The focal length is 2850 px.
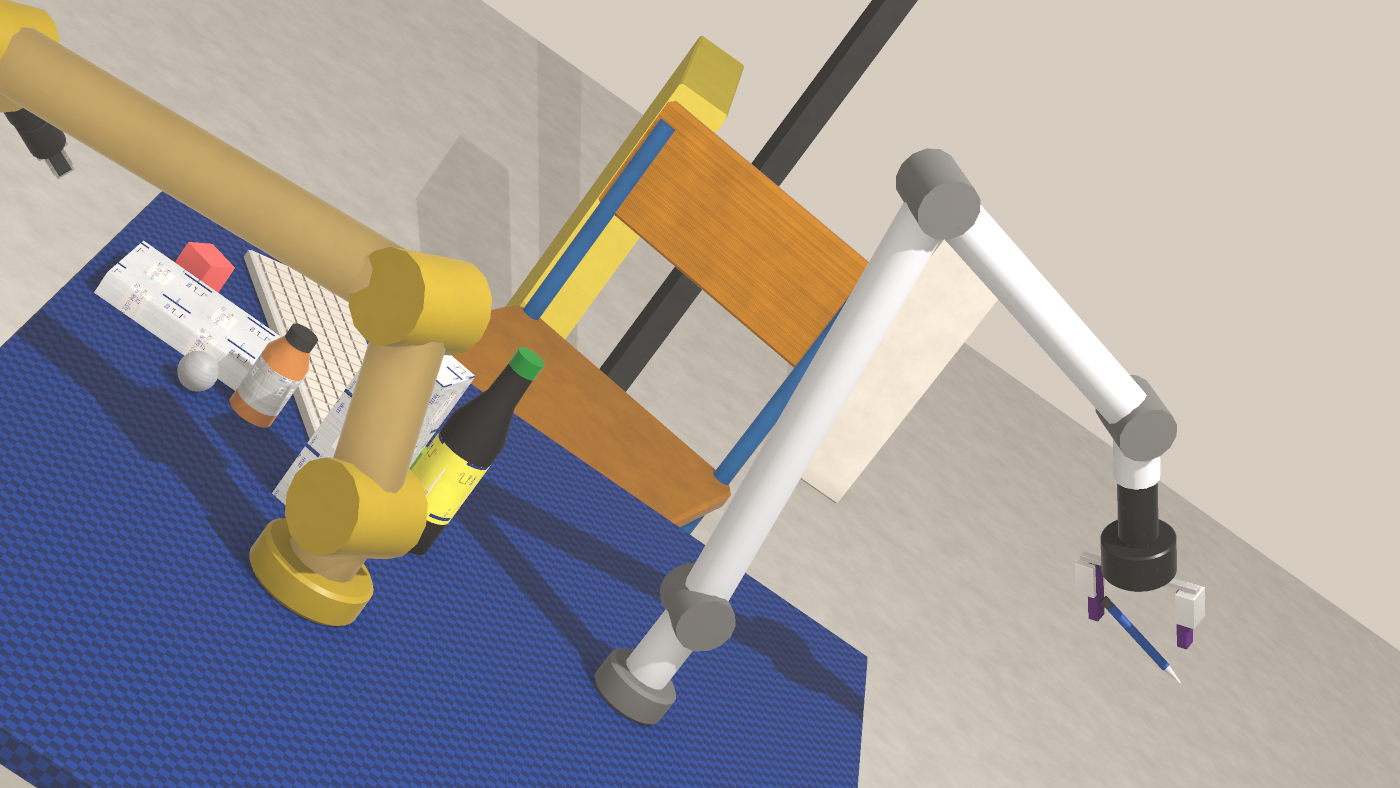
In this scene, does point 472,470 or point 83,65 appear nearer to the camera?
point 83,65

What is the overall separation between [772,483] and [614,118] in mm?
4553

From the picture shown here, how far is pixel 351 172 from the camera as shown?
18.657 ft

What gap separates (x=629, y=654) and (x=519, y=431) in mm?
467

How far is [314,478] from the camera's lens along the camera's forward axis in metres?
2.542

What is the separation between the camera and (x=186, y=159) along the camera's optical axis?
8.358 ft

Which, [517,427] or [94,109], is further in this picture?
[517,427]

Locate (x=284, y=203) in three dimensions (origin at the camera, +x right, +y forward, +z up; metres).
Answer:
(-0.371, 2.539, 0.170)

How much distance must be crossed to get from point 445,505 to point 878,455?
356.6 centimetres

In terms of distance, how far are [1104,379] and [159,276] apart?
3.141 feet

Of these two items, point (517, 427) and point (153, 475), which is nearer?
point (153, 475)

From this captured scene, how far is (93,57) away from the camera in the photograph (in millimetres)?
5334

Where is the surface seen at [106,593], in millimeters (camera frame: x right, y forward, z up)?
(-497, 2382, -167)

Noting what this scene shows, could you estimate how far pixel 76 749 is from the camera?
2.169 metres

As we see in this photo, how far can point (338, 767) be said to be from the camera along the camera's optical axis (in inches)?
93.84

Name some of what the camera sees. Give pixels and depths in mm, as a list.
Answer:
- bottle (274, 376): 2794 mm
- cube (205, 264): 2963 mm

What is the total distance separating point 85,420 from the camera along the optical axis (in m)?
2.606

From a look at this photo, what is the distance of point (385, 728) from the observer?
8.154 feet
